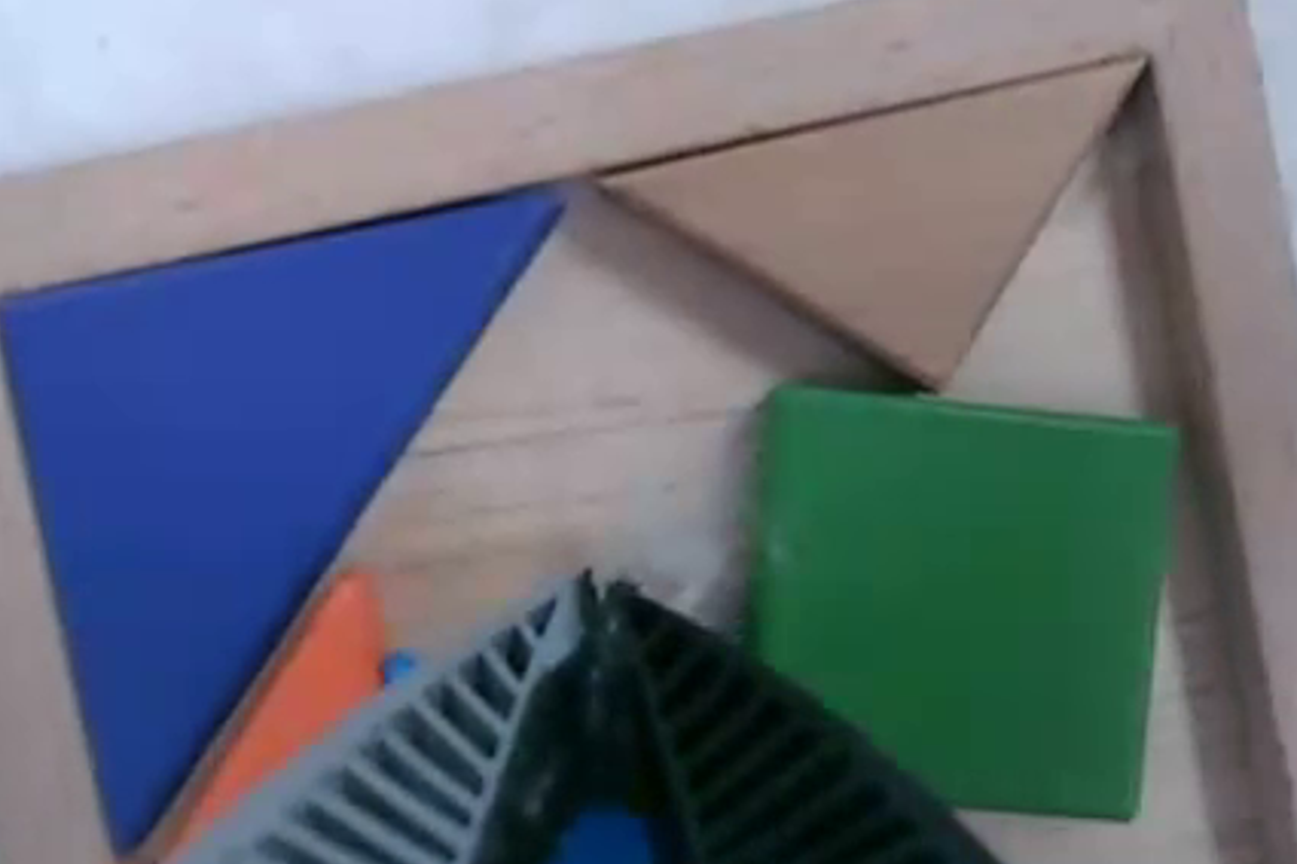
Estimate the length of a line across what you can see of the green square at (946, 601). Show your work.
Actual span ≈ 3.2 cm
Opposite edges: (749, 579), (1159, 626)
Span in the image = √((1159 - 749)² + (626 - 579)²) = 413 px
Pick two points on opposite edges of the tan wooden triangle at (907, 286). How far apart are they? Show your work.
Actual span ≈ 2.1 cm
Opposite edges: (869, 115), (929, 383)
Span in the image = √((929 - 869)² + (383 - 115)²) = 275 px
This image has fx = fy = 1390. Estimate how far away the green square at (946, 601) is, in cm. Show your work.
Depth = focal length × actual span / span in the image = 1390 × 3.2 / 413 = 10.8 cm
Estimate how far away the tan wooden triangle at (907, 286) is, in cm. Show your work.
Depth = focal length × actual span / span in the image = 1390 × 2.1 / 275 = 10.6 cm
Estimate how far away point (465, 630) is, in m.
0.11
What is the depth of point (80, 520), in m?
0.10
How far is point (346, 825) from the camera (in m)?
0.09
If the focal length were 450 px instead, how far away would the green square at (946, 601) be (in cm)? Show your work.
Depth = focal length × actual span / span in the image = 450 × 3.2 / 413 = 3.5 cm
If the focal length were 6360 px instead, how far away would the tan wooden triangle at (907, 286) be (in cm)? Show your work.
Depth = focal length × actual span / span in the image = 6360 × 2.1 / 275 = 48.6 cm
